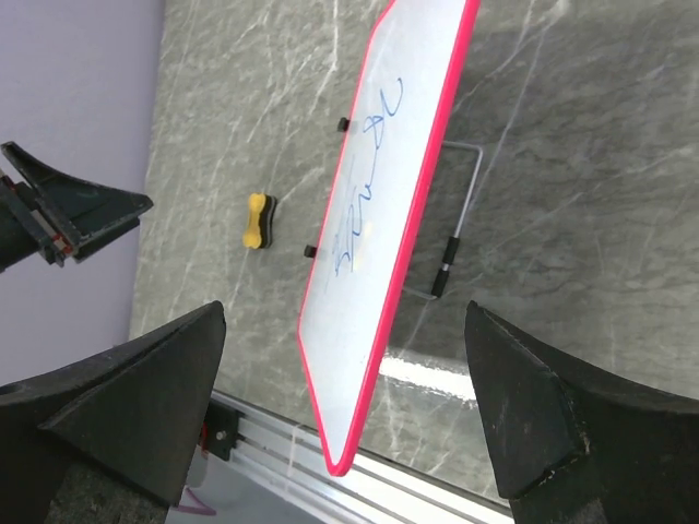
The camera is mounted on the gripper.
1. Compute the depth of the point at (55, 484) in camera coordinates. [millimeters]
~68 mm
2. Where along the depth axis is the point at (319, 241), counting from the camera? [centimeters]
~49.3 cm
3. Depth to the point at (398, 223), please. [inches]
~9.2 in
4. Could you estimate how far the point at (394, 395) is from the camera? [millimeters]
~436 mm
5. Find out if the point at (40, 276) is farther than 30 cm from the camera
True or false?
true
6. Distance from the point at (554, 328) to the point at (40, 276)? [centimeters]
~80.2 cm
